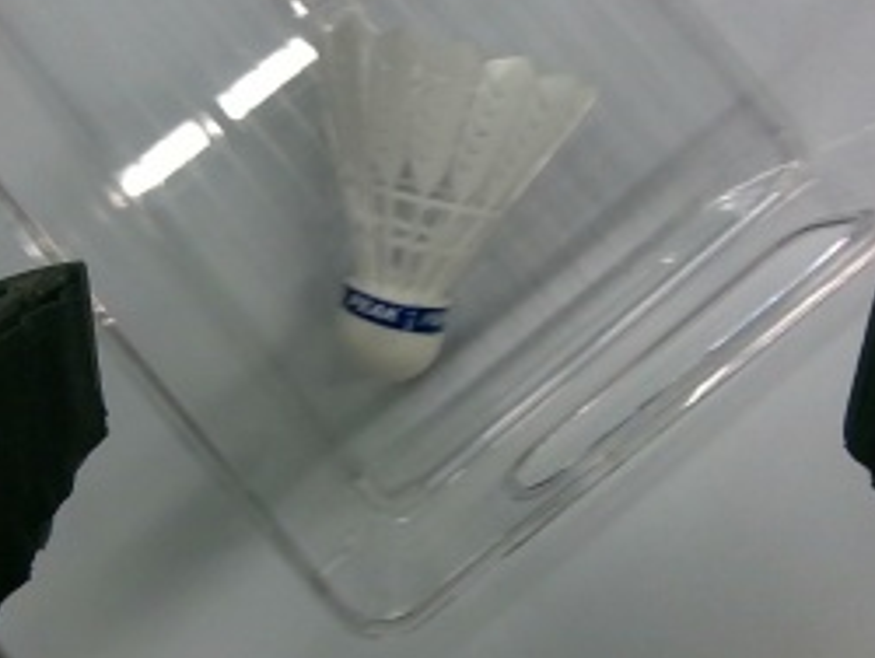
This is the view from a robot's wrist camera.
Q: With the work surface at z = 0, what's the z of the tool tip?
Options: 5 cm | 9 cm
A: 9 cm
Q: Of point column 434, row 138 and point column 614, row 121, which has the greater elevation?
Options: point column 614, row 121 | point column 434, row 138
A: point column 434, row 138
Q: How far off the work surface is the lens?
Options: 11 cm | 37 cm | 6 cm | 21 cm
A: 21 cm
